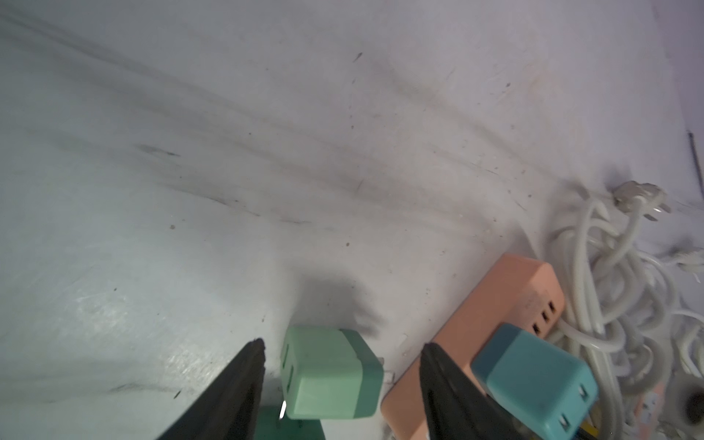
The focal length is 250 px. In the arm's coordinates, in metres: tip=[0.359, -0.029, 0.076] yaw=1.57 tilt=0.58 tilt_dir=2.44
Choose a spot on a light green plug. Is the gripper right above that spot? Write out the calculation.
Light green plug: pixel (331, 373)
Going straight down, the gripper lands at: (308, 301)
Gap right in the picture ≈ 0.001 m
Gap up in the picture ≈ -0.019 m
Picture right, in the arm's axes = (cos(yaw), sin(yaw)) = (cos(1.57), sin(1.57)) = (0.001, 1.000)
Picture up, in the arm's axes = (-sin(yaw), cos(yaw)) = (-1.000, 0.001)
Move = gap right × picture right + gap up × picture up = 0.001 × (0.001, 1.000) + (-0.019) × (-1.000, 0.001) = (0.019, 0.001) m
Target = tip + move = (0.359, -0.029) + (0.019, 0.001) = (0.378, -0.028) m
Length of the move = √(0.019² + 0.001²) = 0.019 m
Lined up (within 0.02 m)? 0.019 < 0.02, so yes
